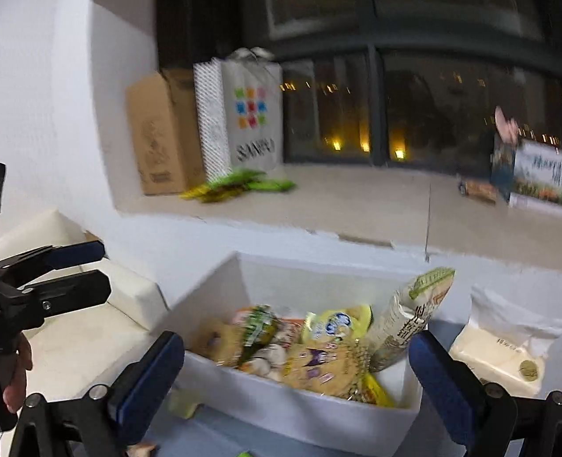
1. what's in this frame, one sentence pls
A white open box full of snack packets sits in front of a window ledge holding a cardboard box and a paper bag, with black gripper parts visible at the edges.
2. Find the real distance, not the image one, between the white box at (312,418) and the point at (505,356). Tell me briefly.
About 0.224m, straight-line.
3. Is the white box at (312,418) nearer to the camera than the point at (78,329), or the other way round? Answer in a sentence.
The white box is closest.
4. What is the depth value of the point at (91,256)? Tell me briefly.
Close to 0.192m.
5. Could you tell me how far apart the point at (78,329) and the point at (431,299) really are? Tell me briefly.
~1.127m
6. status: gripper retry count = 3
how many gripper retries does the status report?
The status reports 3 gripper retries.
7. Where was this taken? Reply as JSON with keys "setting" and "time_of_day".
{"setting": "indoors, by a window with a ledge", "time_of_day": "looks dark outside"}
